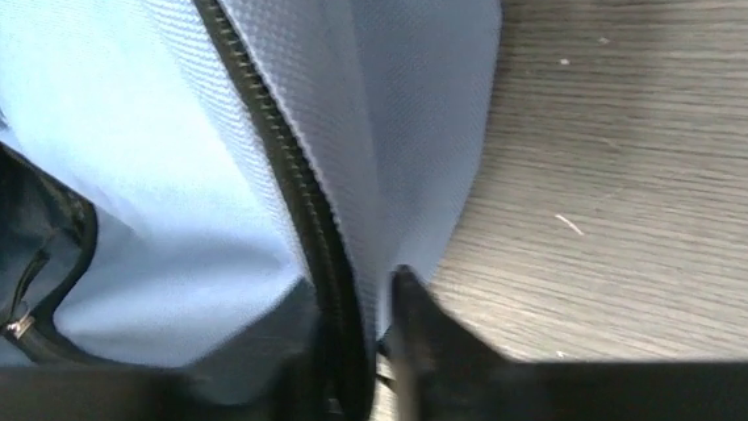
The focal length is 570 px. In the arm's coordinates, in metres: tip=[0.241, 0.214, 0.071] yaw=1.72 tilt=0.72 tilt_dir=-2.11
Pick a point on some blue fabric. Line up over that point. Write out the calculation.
Blue fabric: pixel (9, 21)
Going straight down, the gripper lands at: (460, 194)
Offset right in the picture: about -0.155 m
Offset up in the picture: about 0.054 m
Picture right, in the arm's axes = (cos(yaw), sin(yaw)) = (cos(1.72), sin(1.72)) = (-0.149, 0.989)
Picture up, in the arm's axes = (-sin(yaw), cos(yaw)) = (-0.989, -0.149)
Move = offset right * picture right + offset up * picture up = -0.155 * (-0.149, 0.989) + 0.054 * (-0.989, -0.149) = (-0.030, -0.161) m
Target = tip + move = (0.241, 0.214) + (-0.030, -0.161) = (0.211, 0.053) m
Distance to move = sqrt((-0.030)^2 + (-0.161)^2) = 0.164 m
Already lined up (within 0.02 m)? 0.164 >= 0.02, so no
